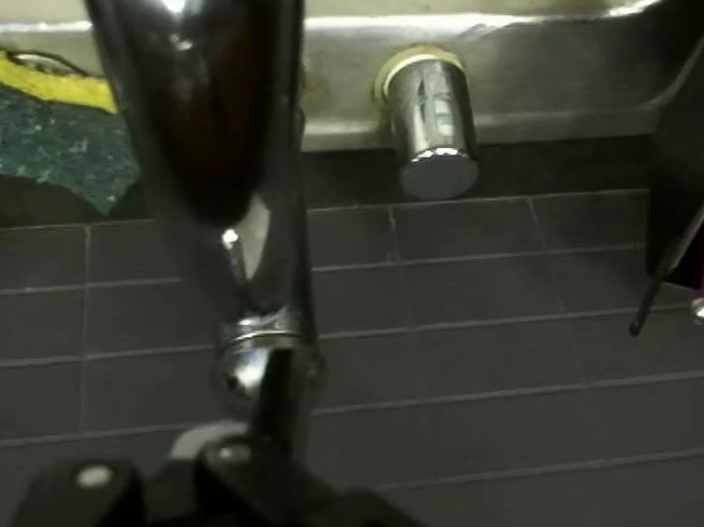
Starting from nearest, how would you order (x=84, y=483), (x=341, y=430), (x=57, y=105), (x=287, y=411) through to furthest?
(x=84, y=483) → (x=287, y=411) → (x=57, y=105) → (x=341, y=430)

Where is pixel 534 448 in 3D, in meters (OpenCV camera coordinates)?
(0.109, 0.110, 0.462)

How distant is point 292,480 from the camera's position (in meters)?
0.107

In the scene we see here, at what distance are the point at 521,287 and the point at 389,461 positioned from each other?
152 mm

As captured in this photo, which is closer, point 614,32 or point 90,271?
point 614,32

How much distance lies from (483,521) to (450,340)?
115 mm

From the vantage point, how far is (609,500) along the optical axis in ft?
1.464

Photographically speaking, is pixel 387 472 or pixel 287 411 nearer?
pixel 287 411

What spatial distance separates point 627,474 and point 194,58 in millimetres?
394

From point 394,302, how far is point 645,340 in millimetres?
165

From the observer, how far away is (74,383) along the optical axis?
0.469 m

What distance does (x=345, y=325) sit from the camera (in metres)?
0.500

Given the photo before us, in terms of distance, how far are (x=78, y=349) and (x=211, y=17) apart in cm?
37.6

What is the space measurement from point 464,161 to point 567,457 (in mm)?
191

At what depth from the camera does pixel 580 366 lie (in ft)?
1.618

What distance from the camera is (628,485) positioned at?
45.2 cm

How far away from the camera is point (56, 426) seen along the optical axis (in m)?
0.454

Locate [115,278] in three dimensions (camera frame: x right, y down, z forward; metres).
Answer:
(-0.150, 0.010, 0.509)

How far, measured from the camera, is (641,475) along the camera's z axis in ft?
1.494

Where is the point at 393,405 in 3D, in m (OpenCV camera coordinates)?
(0.025, 0.086, 0.472)

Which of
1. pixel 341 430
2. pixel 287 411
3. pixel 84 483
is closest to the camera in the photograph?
pixel 84 483

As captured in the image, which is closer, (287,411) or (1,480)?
(287,411)

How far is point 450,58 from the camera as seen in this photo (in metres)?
0.423
